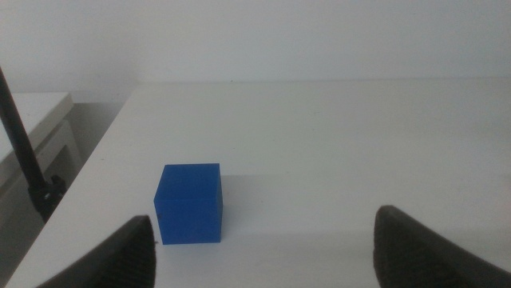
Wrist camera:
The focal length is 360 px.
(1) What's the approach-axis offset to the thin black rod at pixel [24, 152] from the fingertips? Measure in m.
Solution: Approximately 0.317 metres.
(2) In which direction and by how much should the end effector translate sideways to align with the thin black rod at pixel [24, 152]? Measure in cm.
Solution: Left: 28.9 centimetres.
